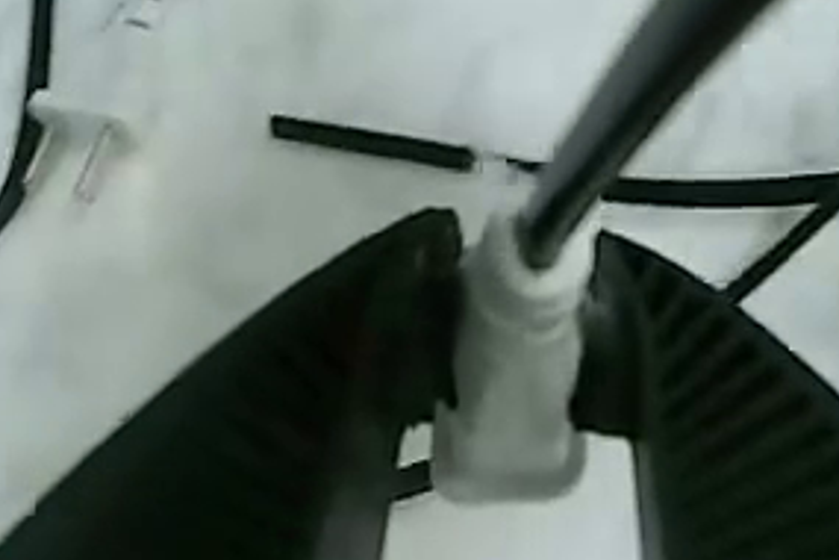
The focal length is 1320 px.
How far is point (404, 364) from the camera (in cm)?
11.8
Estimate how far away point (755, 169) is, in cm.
25.2
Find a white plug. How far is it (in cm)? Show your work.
Location: (507, 402)
Edges: (454, 355), (577, 362)
Size in the image = √((577 − 454)² + (362 − 355)²) = 123 px
True size ≈ 1.2 cm
Distance from the camera = focal length × true size ÷ size in the image = 1320 × 1.2 ÷ 123 = 12.9 cm
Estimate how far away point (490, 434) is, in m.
0.125
